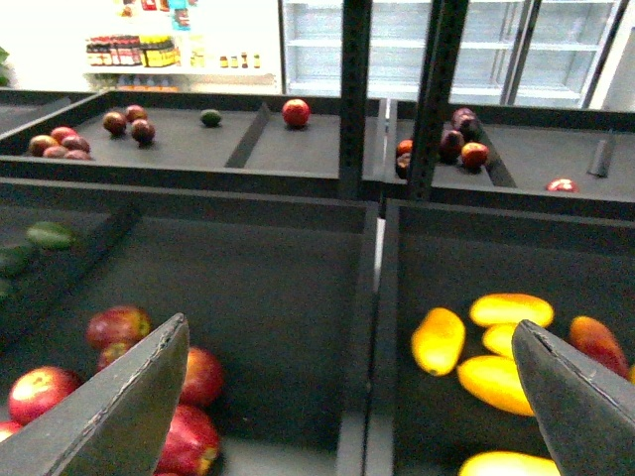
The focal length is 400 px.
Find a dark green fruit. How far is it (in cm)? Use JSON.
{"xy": [50, 235], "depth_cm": 76.0}
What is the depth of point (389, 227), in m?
0.776
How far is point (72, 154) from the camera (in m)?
1.049
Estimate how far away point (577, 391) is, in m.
0.078
